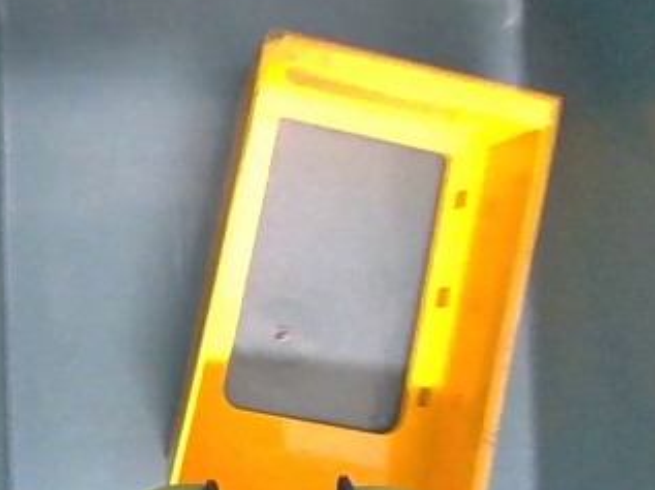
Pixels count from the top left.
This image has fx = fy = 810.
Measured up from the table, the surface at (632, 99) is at 48 millimeters.
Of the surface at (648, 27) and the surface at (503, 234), the surface at (648, 27) is higher.
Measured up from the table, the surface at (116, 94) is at 0 millimeters.
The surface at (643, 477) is 45 millimeters above the table.
